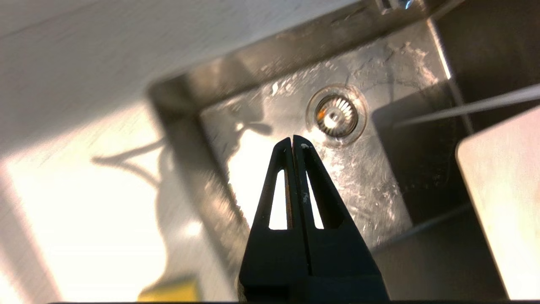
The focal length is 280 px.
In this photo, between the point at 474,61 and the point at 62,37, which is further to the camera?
the point at 474,61

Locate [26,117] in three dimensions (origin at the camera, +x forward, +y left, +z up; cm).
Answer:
(30.8, 27.9, 4.4)

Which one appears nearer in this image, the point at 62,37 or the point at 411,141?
the point at 62,37

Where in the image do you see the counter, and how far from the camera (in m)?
(112, 73), 0.318 m

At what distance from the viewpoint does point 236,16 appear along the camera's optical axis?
331 mm

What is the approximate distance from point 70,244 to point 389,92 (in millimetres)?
575

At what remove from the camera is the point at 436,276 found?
0.446 m

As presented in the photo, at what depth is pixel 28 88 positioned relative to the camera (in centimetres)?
30.7

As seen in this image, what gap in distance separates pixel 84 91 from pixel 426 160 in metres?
0.577

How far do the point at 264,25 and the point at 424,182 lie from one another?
16.64 inches

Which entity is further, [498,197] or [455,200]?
[455,200]

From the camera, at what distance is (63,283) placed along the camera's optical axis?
0.311 meters

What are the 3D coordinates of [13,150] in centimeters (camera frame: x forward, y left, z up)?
(30.8, 29.4, 0.6)

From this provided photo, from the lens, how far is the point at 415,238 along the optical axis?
50.4cm

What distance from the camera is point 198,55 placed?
1.085 feet

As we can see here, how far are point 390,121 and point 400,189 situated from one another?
13.6 centimetres

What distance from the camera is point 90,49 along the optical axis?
0.313m

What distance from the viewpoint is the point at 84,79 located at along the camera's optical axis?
31.4cm
